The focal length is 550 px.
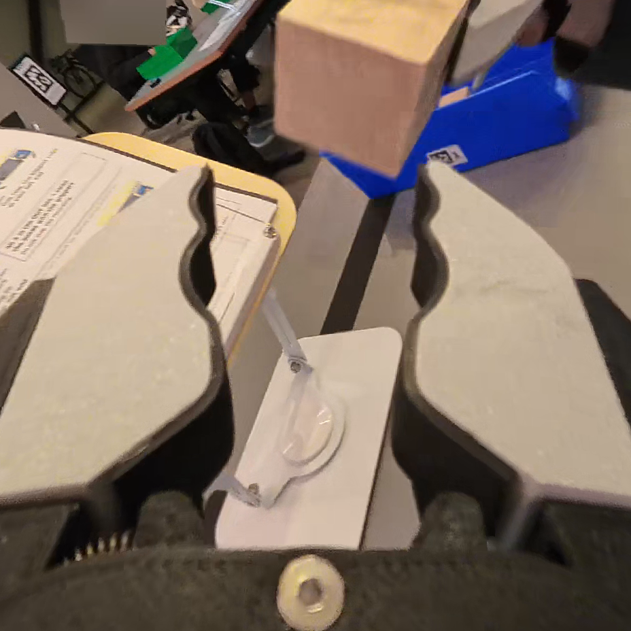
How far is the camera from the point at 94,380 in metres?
0.08

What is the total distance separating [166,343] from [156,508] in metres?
0.02

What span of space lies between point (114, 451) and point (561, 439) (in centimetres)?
5.3

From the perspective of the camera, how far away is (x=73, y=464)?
0.222 feet

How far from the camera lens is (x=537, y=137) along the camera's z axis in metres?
0.57

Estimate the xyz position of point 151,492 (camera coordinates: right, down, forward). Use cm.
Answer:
(-2.0, 2.0, 7.2)

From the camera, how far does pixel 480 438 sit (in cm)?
7.0

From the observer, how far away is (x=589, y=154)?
0.54m

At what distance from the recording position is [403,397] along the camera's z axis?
7.7cm

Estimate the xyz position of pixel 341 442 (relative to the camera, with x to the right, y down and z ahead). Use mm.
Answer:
(23, 108, 528)

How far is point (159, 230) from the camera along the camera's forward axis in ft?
0.33

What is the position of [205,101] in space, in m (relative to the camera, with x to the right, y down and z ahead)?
(-0.548, -1.073, 2.561)

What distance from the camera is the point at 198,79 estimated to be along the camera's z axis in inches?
96.08

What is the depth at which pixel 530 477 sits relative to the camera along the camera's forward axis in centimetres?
6.7
